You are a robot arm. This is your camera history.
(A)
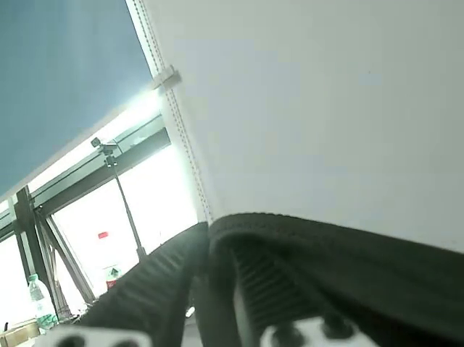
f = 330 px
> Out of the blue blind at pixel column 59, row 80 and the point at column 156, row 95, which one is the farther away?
blue blind at pixel column 59, row 80
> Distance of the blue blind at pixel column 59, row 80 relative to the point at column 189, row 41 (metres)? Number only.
0.461
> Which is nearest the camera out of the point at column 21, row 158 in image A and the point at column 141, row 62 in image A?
point at column 141, row 62 in image A
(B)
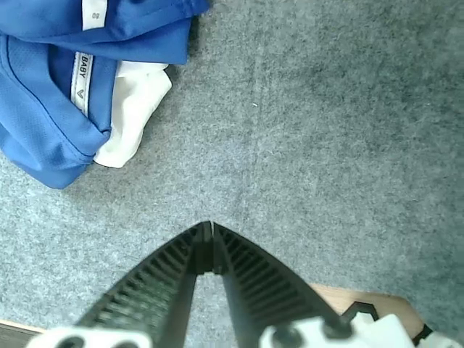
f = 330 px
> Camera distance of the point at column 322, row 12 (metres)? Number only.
0.212
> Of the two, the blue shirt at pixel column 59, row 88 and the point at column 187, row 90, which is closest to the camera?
blue shirt at pixel column 59, row 88
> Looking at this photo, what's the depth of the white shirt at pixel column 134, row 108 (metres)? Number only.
0.222
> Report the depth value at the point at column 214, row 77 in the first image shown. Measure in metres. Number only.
0.671
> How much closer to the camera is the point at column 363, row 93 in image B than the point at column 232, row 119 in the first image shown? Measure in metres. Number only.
0.443
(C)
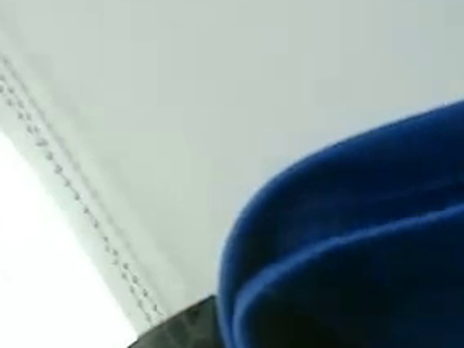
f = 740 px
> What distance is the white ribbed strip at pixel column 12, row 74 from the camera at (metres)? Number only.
0.678
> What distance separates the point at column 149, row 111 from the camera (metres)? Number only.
0.621
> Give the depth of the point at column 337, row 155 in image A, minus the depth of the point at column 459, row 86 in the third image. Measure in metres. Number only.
0.076
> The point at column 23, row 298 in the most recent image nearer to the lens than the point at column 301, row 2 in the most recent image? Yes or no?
No.
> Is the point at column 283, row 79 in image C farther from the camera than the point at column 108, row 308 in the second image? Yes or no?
Yes.
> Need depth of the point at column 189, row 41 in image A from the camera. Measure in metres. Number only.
0.690
